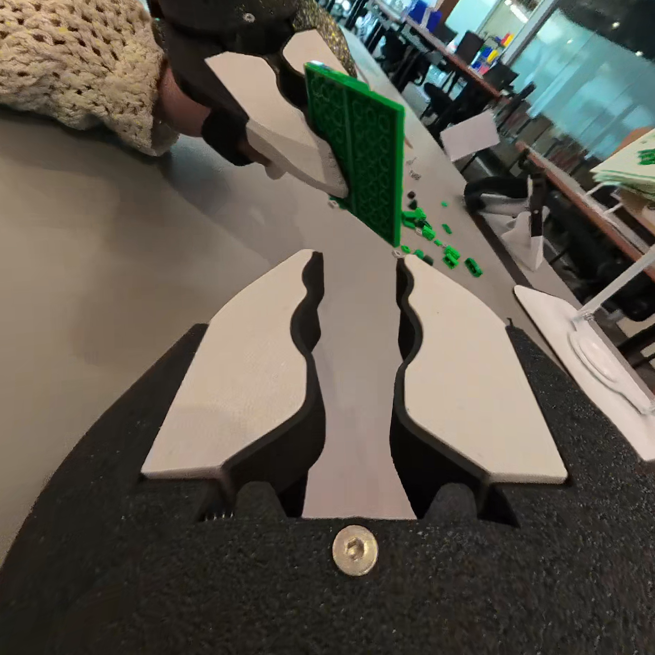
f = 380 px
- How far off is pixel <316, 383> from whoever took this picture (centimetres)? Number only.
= 8.1
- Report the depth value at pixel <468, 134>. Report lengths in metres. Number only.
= 3.061
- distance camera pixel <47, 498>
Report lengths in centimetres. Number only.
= 6.5
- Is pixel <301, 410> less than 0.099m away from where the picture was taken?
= Yes
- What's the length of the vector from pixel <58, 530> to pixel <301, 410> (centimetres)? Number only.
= 3.8
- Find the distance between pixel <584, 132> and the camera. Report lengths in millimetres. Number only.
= 3922
